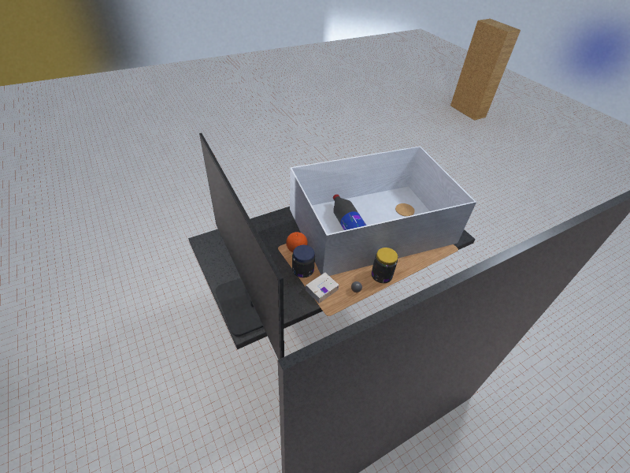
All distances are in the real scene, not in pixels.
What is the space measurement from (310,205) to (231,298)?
42.3cm

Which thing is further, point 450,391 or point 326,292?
point 450,391

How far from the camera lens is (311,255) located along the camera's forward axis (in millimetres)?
1328

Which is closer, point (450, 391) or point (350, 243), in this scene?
point (350, 243)

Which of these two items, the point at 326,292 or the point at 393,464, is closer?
the point at 326,292

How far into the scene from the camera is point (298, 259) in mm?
1312

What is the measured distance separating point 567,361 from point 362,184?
1.626m

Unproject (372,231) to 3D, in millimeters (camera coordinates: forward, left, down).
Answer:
(1298, -201, -18)

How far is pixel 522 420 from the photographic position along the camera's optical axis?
1903 millimetres

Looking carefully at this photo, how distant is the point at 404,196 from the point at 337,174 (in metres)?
0.363

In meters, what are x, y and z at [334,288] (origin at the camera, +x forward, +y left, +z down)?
(1.318, -0.068, 0.184)

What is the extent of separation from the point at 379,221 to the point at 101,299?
176.8 centimetres

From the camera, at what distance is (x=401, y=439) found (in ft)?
5.546

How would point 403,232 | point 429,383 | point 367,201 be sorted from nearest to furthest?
point 429,383, point 403,232, point 367,201

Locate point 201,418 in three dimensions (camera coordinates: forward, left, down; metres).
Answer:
(1.829, 0.555, 0.890)

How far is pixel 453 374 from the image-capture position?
4.319 feet

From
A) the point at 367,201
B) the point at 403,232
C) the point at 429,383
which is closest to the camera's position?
the point at 429,383

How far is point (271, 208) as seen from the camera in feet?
9.694

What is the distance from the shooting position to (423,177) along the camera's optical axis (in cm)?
167.3

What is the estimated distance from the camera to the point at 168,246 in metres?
2.616

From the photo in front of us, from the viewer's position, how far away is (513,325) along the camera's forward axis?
1.268 m

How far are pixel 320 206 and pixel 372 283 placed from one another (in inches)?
18.11

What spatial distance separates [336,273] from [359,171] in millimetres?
491
